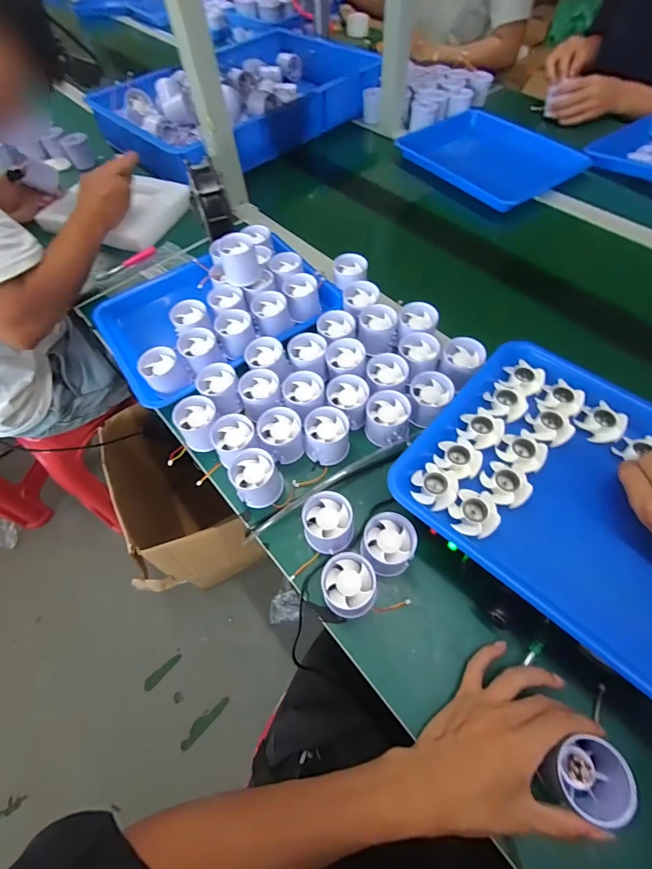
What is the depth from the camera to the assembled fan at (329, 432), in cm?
46.7
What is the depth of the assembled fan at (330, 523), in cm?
41.6
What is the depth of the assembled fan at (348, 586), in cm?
38.6
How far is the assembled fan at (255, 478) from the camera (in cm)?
44.9
